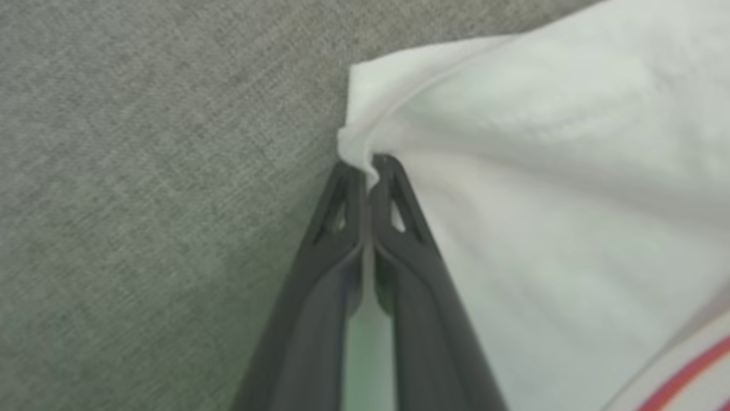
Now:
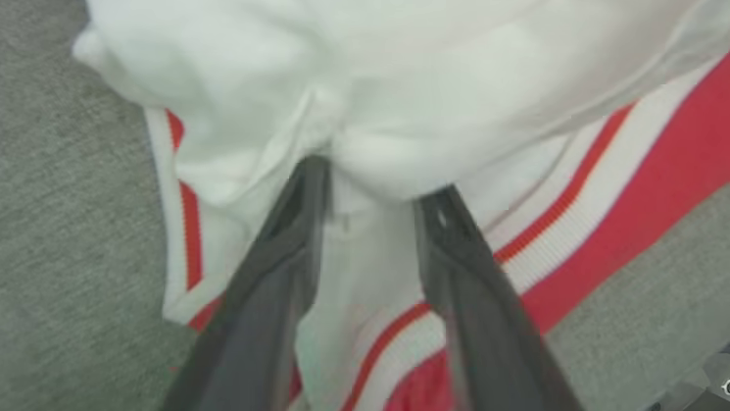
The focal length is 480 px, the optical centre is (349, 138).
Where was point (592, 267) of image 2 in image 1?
out of view
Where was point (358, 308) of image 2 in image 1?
out of view
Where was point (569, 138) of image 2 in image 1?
out of view
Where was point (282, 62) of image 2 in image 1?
out of view
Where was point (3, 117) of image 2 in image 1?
out of view
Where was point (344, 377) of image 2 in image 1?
out of view
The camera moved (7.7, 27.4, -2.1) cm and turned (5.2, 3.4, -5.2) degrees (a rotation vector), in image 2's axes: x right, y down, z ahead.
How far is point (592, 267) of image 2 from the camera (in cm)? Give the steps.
Same point in image 1: out of view, so can't triangulate
Estimated depth ≈ 11.7 cm
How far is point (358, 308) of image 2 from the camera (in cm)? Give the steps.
Same point in image 1: out of view, so can't triangulate
Estimated depth ≈ 10.4 cm
